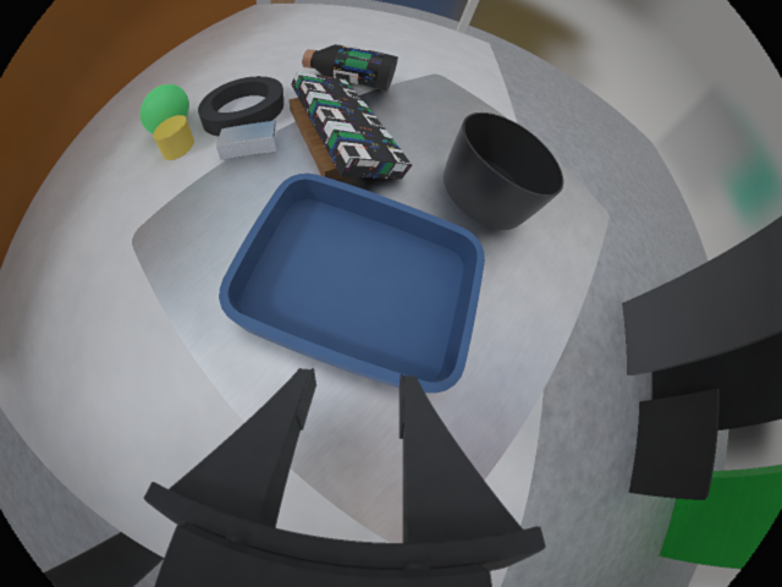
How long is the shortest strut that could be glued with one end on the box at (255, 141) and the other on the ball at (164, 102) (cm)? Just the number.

7.6

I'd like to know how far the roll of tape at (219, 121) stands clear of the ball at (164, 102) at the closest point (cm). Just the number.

1.4

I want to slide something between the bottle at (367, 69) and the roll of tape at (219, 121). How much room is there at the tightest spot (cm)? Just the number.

5.4

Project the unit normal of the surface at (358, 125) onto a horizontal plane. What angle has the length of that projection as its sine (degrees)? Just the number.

21

